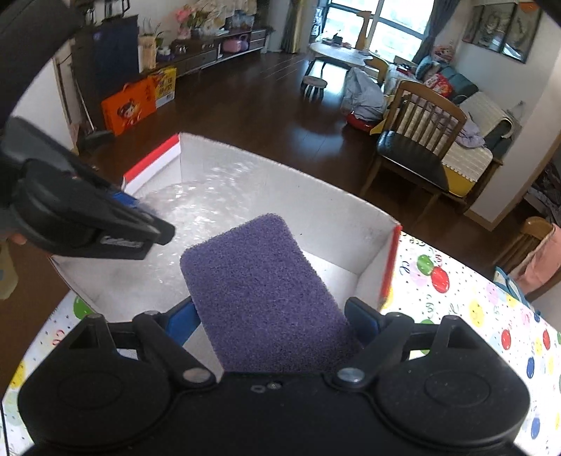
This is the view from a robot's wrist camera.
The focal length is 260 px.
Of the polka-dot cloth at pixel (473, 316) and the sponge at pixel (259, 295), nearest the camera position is the sponge.
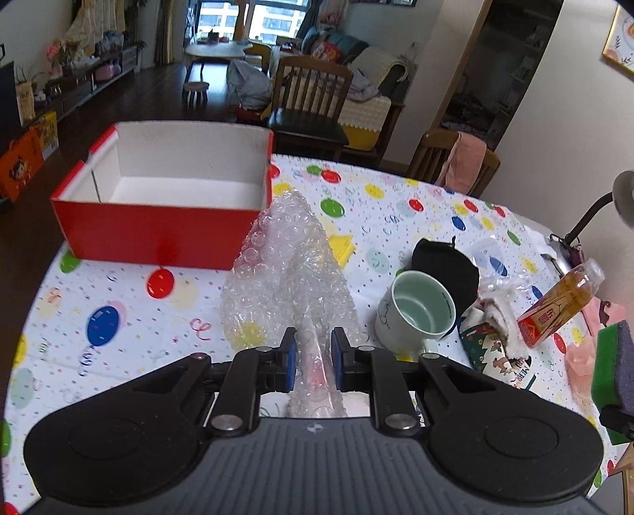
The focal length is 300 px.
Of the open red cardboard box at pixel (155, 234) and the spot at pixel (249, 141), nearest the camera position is the open red cardboard box at pixel (155, 234).
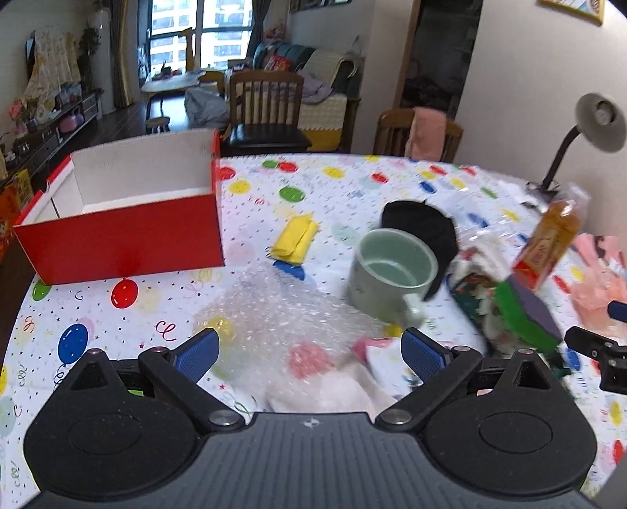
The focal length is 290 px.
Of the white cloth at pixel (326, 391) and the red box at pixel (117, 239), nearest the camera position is the white cloth.
